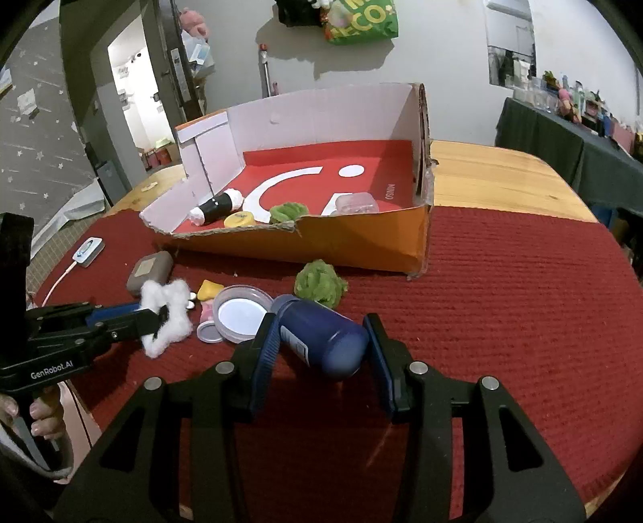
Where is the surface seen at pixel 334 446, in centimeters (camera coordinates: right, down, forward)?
(0.7, 9.0, 9.8)

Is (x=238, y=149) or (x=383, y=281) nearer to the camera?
(x=383, y=281)

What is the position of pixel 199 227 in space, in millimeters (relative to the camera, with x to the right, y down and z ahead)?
(-138, -43, 259)

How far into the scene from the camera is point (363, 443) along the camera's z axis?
0.096 metres

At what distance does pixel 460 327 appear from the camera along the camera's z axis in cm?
13.2

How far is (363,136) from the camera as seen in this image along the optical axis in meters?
0.297

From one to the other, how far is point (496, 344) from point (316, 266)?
0.127 metres

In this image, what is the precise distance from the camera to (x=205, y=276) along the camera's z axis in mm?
210

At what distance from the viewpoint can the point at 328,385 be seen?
0.124 m

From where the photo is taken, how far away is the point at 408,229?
0.139 metres

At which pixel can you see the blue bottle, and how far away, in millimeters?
[321,338], 98 millimeters

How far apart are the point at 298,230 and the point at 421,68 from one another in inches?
50.31

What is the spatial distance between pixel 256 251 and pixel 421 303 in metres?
0.127

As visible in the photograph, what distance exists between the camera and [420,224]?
0.136 metres

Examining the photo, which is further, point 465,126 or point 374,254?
point 465,126

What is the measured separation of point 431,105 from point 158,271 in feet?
4.512

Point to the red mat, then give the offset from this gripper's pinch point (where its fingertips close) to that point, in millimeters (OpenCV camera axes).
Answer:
[522, 302], offset (142, -10, 0)

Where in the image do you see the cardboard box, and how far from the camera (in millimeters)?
(361, 245), 156 millimeters

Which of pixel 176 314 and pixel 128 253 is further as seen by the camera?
pixel 128 253

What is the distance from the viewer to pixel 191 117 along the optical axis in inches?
26.83
